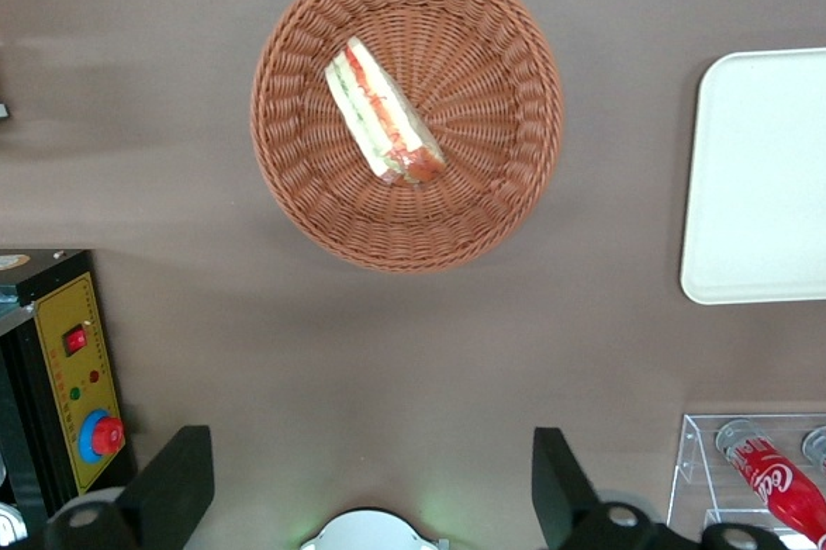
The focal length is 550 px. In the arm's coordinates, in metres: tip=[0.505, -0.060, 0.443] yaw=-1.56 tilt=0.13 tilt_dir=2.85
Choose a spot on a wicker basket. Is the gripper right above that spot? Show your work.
Wicker basket: pixel (467, 55)
Where the gripper would land: (418, 194)
Error right in the image: about 0.050 m
Error up in the image: about 0.137 m
Image right, in the arm's axes = (cos(yaw), sin(yaw)) = (cos(-1.56), sin(-1.56)) = (0.011, -1.000)
Image up, in the arm's axes = (-sin(yaw), cos(yaw)) = (1.000, 0.011)
Move = error right * image right + error up * image up = 0.050 * (0.011, -1.000) + 0.137 * (1.000, 0.011) = (0.138, -0.048) m
Target = tip + move = (0.505, -0.060) + (0.138, -0.048) = (0.643, -0.108) m
Length of the move = sqrt(0.138^2 + (-0.048)^2) = 0.146 m
Lined up (within 0.02 m)? 0.146 >= 0.02, so no
